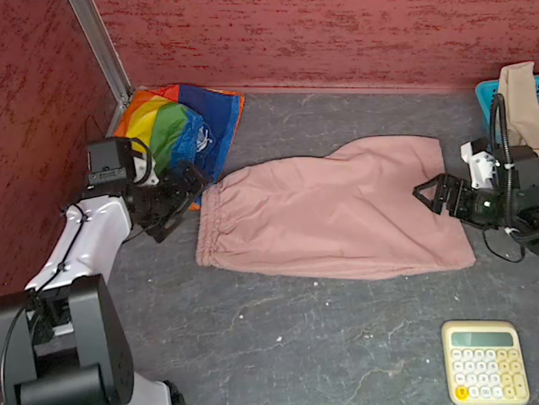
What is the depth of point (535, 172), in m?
0.722
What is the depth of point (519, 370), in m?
0.812
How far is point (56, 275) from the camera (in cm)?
47.4
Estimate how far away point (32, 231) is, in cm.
91.0
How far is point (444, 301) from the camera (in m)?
0.907
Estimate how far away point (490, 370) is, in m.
0.811
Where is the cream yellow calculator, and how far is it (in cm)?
(484, 361), 82.1 cm
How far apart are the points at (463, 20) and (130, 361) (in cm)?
93.3
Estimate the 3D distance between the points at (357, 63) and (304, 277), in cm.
54.0
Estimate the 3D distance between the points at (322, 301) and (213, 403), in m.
0.239
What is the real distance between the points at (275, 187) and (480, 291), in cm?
44.5
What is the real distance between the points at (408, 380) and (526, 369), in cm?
19.4
